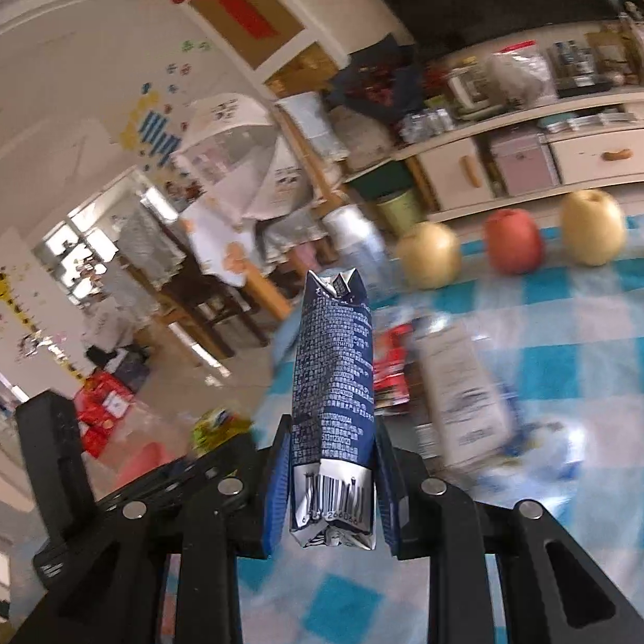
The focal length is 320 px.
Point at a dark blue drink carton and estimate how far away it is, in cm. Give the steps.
Position in the image: (335, 385)
Opposite edges: (292, 409), (374, 409)
Apparent size = 374 - 292 = 82 px
Real size: about 3.0 cm
Distance from the camera = focal length * real size / apparent size = 320 * 3.0 / 82 = 11.7 cm
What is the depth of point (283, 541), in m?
0.255
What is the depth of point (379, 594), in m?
0.179
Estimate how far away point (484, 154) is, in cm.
102.3
